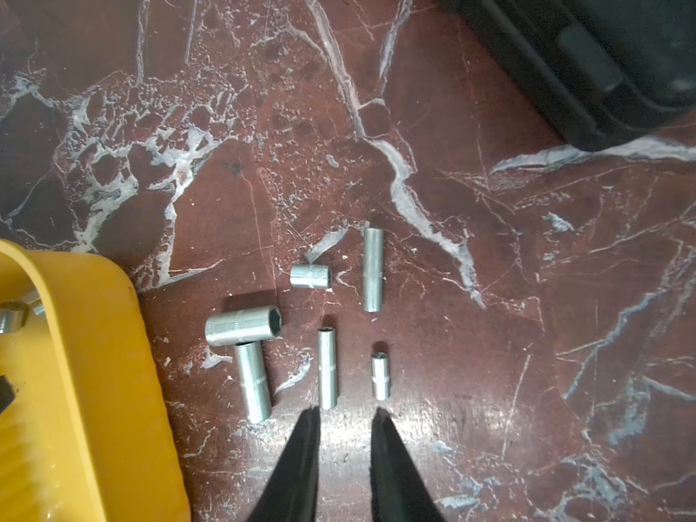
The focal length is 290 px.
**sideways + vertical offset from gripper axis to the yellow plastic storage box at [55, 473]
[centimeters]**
Left 23.7 centimeters / down 16.9 centimeters

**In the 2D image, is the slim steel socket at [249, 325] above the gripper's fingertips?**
Yes

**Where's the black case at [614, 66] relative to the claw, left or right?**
Right

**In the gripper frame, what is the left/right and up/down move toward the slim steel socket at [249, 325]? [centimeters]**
Left 6.0 centimeters / down 3.1 centimeters

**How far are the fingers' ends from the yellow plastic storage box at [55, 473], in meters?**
About 0.301 meters

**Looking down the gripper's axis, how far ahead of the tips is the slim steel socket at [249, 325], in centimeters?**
About 8.5 centimeters

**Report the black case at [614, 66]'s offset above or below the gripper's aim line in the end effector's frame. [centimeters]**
Up 9.8 centimeters

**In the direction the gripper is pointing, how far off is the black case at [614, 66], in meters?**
About 0.064 meters

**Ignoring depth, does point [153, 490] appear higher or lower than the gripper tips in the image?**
Lower

